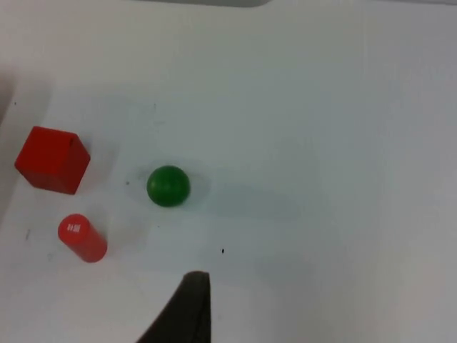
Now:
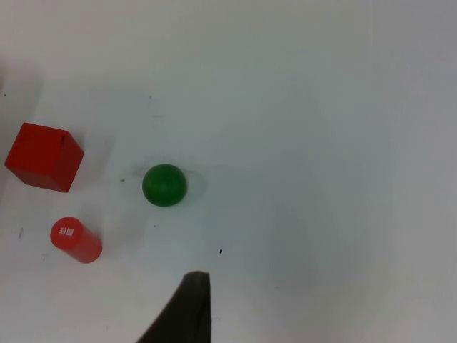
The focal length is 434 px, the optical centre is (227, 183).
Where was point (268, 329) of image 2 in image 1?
[269, 327]
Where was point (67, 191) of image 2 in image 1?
[73, 193]
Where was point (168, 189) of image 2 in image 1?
[171, 189]
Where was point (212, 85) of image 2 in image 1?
[215, 93]
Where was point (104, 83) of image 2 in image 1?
[111, 91]
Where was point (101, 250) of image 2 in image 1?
[106, 250]
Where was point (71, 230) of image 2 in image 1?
[78, 226]
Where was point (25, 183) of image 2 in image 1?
[33, 185]
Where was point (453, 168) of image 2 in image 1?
[449, 172]
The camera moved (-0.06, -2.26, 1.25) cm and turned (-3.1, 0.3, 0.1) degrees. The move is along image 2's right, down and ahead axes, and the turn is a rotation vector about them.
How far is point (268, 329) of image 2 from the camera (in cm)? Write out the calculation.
In image 1: (269, 327)
Lens distortion: small
Corrected for the turn = (269, 327) rotated by (3.1, -0.3, -0.1) degrees = (266, 301)
Disparity in y = 301 - 329 = -28 px
Pixels from centre = 301 - 183 = 118 px
Depth = (focal length * move down - pixels from centre * move ahead) / disparity = (434 * (-2.26) - 118 * 1.25) / (-28) = (-980.84 - 147.5) / (-28) = -1128.34 / (-28) = 40.3 cm
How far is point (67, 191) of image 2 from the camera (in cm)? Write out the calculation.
In image 1: (73, 193)
Lens distortion: small
Corrected for the turn = (73, 193) rotated by (3.1, -0.3, -0.1) degrees = (70, 170)
Disparity in y = 170 - 191 = -21 px
Pixels from centre = 170 - 183 = -13 px
Depth = (focal length * move down - pixels from centre * move ahead) / disparity = (434 * (-2.26) - (-13) * 1.25) / (-21) = (-980.84 - (-16.25)) / (-21) = -964.59 / (-21) = 45.9 cm
